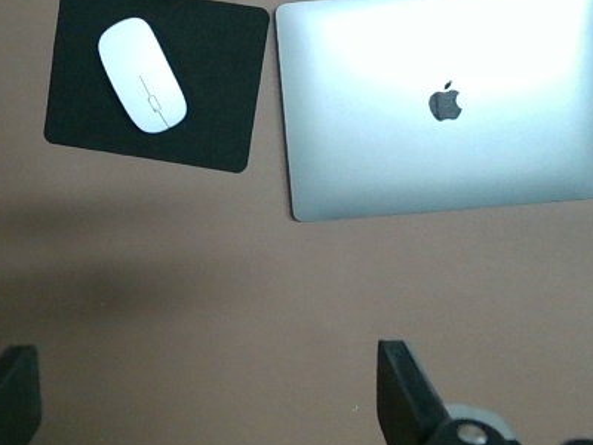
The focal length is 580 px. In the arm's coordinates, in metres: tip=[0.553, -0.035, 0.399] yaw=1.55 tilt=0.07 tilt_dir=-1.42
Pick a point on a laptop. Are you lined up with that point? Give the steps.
Laptop: pixel (444, 95)
Spot straight below the gripper: (265, 161)
Offset right in the picture ~ 0.171 m
Offset up in the picture ~ 0.062 m
Picture right, in the arm's axes = (cos(yaw), sin(yaw)) = (cos(1.55), sin(1.55)) = (0.021, 1.000)
Picture up, in the arm's axes = (-sin(yaw), cos(yaw)) = (-1.000, 0.021)
Move = offset right * picture right + offset up * picture up = 0.171 * (0.021, 1.000) + 0.062 * (-1.000, 0.021) = (-0.058, 0.172) m
Target = tip + move = (0.553, -0.035) + (-0.058, 0.172) = (0.495, 0.137) m
Distance to move = sqrt((-0.058)**2 + 0.172**2) = 0.182 m
Lined up (within 0.02 m)? 0.182 >= 0.02, so no
